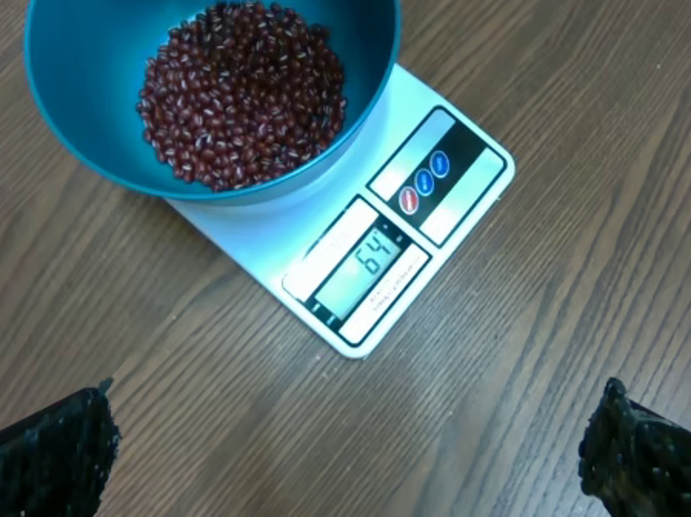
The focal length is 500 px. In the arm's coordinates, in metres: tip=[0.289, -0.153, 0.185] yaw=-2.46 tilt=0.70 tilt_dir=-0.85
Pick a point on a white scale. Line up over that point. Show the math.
White scale: at (362, 233)
Where the gripper would land: (366, 385)
Error right in the image ≈ -0.002 m
Error up in the image ≈ 0.083 m
Image right, in the arm's axes = (cos(yaw), sin(yaw)) = (cos(-2.46), sin(-2.46)) = (-0.777, -0.630)
Image up, in the arm's axes = (-sin(yaw), cos(yaw)) = (0.630, -0.777)
Move = error right · image right + error up · image up = -0.002 · (-0.777, -0.630) + 0.083 · (0.630, -0.777) = (0.054, -0.063) m
New position = tip + move = (0.289, -0.153) + (0.054, -0.063) = (0.343, -0.216) m
Distance to move = √(0.054² + (-0.063)²) = 0.083 m
Lined up before the move (within 0.02 m)? 0.083 ≥ 0.02, so no
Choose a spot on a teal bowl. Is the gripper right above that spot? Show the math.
Teal bowl: at (108, 6)
Where the gripper would land: (366, 385)
Error right in the image ≈ -0.135 m
Error up in the image ≈ 0.191 m
Image right, in the arm's axes = (cos(yaw), sin(yaw)) = (cos(-2.46), sin(-2.46)) = (-0.777, -0.630)
Image up, in the arm's axes = (-sin(yaw), cos(yaw)) = (0.630, -0.777)
Move = error right · image right + error up · image up = -0.135 · (-0.777, -0.630) + 0.191 · (0.630, -0.777) = (0.225, -0.063) m
New position = tip + move = (0.289, -0.153) + (0.225, -0.063) = (0.514, -0.216) m
Distance to move = √(0.225² + (-0.063)²) = 0.234 m
Lined up (within 0.02 m)? 0.234 ≥ 0.02, so no
